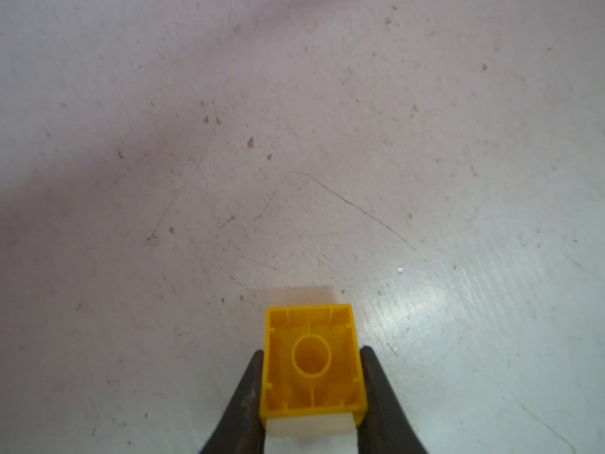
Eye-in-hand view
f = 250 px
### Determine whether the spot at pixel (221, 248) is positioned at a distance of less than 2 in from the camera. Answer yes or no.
No.

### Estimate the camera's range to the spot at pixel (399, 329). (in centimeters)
About 11 cm.

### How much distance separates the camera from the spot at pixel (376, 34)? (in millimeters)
106 mm from the camera.

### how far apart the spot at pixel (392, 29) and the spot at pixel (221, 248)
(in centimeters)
Somewhere around 11 cm.

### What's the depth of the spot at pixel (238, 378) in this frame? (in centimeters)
The depth is 11 cm.

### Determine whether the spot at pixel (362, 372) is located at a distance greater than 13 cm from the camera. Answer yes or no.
No.

